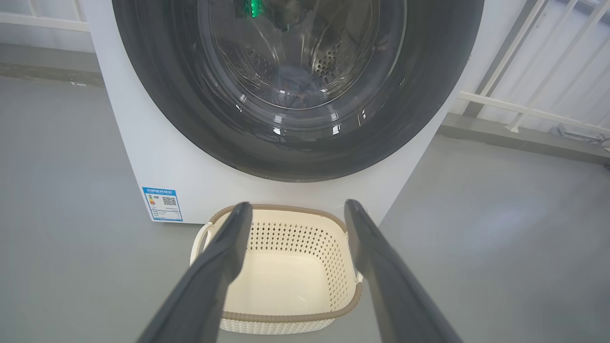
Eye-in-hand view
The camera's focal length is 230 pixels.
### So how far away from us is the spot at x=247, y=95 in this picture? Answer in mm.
400 millimetres

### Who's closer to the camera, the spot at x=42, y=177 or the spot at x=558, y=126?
The spot at x=42, y=177

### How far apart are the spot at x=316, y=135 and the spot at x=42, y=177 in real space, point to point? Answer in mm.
742 millimetres

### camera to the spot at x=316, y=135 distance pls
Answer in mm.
415 millimetres

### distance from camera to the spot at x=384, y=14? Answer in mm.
348 millimetres

